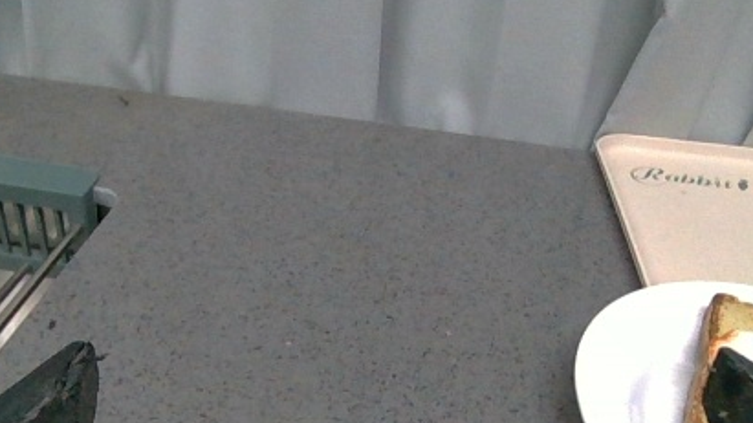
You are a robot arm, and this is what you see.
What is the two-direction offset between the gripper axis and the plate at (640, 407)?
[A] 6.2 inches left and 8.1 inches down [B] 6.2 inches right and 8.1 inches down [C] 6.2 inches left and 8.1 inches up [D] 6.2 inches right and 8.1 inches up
[B] 6.2 inches right and 8.1 inches down
